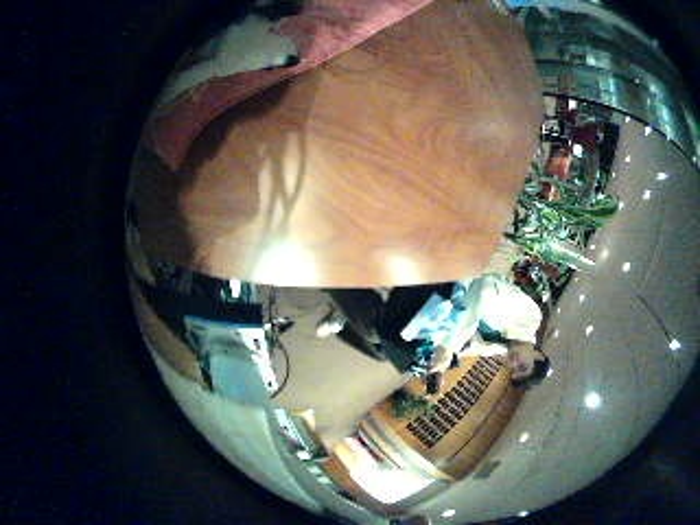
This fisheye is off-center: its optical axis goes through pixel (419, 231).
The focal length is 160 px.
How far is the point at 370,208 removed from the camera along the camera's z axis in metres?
0.139

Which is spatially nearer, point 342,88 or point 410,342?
point 342,88

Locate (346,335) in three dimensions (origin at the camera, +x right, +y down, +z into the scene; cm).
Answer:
(-46.2, 66.0, 87.2)

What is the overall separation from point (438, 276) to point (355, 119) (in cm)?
24.5

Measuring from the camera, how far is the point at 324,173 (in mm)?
102

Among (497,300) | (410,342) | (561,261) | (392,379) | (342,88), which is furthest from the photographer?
(561,261)

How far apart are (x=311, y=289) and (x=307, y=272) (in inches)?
39.19

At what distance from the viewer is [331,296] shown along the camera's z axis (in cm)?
62.3

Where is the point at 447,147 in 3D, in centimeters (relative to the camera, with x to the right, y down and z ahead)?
(3.1, -9.4, 17.1)

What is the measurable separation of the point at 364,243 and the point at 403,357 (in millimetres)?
496

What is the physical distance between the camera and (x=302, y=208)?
0.101 m

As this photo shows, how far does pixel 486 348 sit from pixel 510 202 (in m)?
0.768

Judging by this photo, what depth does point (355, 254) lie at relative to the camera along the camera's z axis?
146mm

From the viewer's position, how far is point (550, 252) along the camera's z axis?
147.74 inches

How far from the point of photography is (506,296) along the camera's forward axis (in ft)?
1.855

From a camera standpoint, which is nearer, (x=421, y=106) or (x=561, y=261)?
(x=421, y=106)

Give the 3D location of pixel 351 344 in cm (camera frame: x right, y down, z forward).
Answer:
(-41.8, 68.7, 82.5)

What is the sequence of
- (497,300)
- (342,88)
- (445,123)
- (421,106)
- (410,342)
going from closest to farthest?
(342,88), (421,106), (445,123), (410,342), (497,300)

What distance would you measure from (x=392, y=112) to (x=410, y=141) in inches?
1.18

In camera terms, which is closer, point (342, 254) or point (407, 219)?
point (342, 254)

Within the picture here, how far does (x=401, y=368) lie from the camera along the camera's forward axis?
52.2cm

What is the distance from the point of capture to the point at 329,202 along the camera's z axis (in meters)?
0.112

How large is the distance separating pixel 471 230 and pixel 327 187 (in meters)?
0.242
